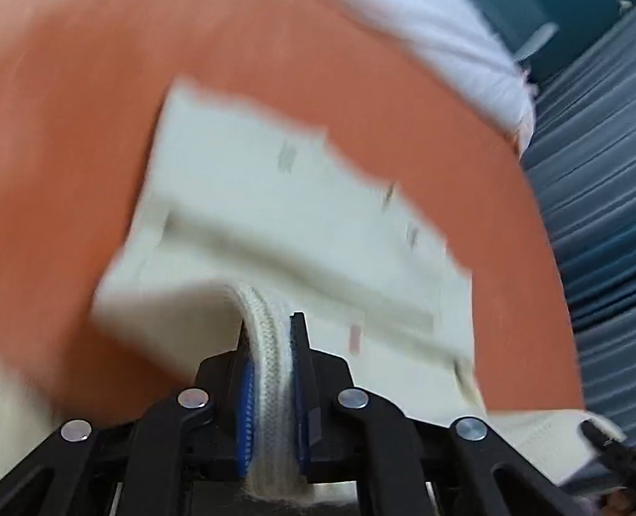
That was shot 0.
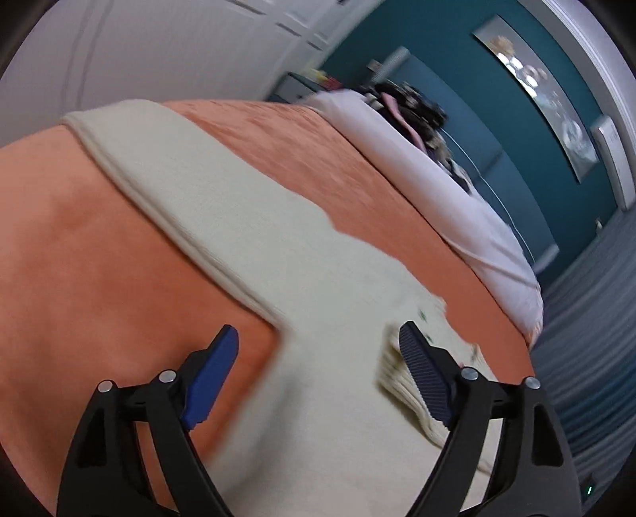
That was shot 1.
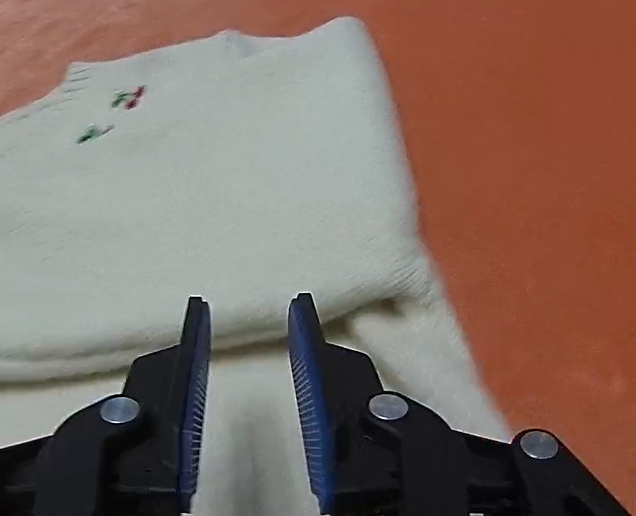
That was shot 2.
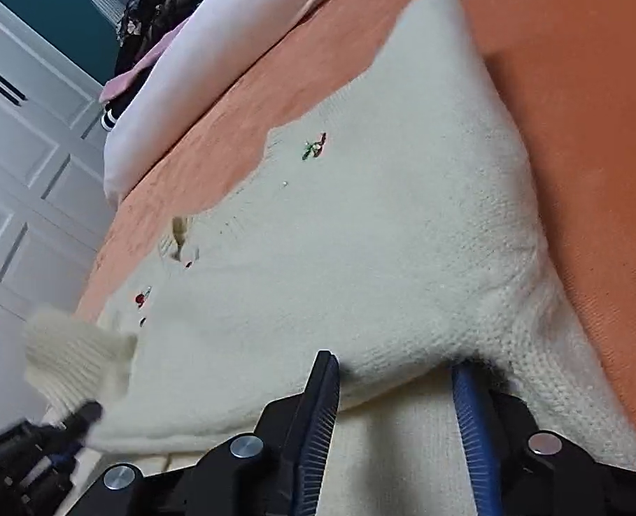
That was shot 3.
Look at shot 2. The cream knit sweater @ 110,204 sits 8.8 inches from the camera.
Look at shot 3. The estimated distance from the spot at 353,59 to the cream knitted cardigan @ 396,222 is 10.0 inches.
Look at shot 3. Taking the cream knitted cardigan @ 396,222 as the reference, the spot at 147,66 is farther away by 26.3 inches.
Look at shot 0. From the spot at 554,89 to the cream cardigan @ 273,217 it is 101.5 inches.
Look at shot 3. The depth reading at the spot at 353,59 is 14.0 inches.
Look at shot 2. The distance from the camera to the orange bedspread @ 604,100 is 8.9 inches.
